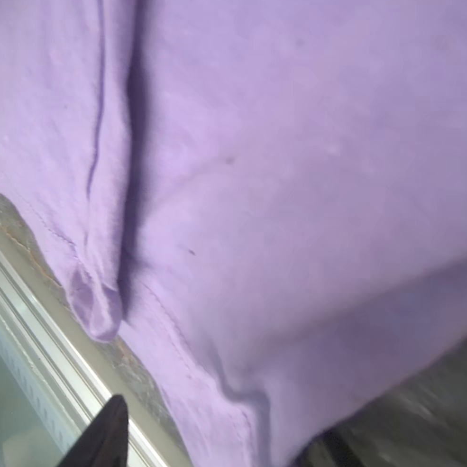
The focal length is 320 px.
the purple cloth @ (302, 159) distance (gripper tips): 7.5 cm
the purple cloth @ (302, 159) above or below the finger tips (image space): above
